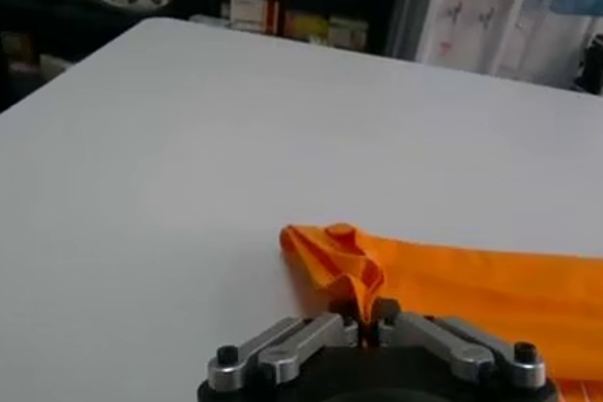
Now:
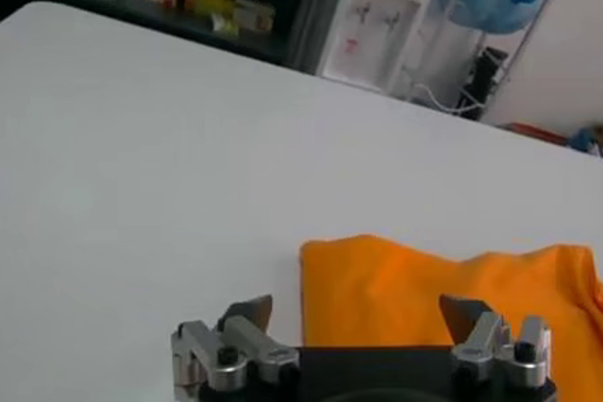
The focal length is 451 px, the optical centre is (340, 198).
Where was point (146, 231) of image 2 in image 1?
[225, 182]
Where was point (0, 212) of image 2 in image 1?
[107, 166]
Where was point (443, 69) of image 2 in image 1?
[548, 64]
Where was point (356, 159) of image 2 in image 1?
[434, 126]
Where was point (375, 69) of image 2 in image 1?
[471, 69]
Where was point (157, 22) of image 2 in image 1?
hidden
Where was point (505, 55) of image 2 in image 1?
out of view
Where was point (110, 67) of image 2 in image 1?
[204, 62]
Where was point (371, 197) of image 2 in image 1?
[448, 158]
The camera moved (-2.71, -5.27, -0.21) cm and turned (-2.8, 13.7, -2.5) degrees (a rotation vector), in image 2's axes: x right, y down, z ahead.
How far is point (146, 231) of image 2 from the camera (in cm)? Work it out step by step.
Same point in image 1: (225, 182)
Lens distortion: small
Corrected for the turn = (225, 182) rotated by (2.8, -13.7, 2.5) degrees = (101, 149)
Parallax in y = 149 - 231 = -82 px
Pixels from centre = 149 - 198 = -49 px
Depth = (focal length * move down - pixels from centre * move ahead) / parallax = (451 * (-5.27) - (-49) * (-0.21)) / (-82) = (-2376.77 - 10.29) / (-82) = -2387.06 / (-82) = 29.1 cm
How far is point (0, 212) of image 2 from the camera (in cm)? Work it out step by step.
Same point in image 1: (107, 166)
Lens distortion: small
Corrected for the turn = (107, 166) rotated by (2.8, -13.7, 2.5) degrees = (-52, 121)
Parallax in y = 121 - 212 = -91 px
Pixels from centre = 121 - 198 = -77 px
Depth = (focal length * move down - pixels from centre * move ahead) / parallax = (451 * (-5.27) - (-77) * (-0.21)) / (-91) = (-2376.77 - 16.17) / (-91) = -2392.94 / (-91) = 26.3 cm
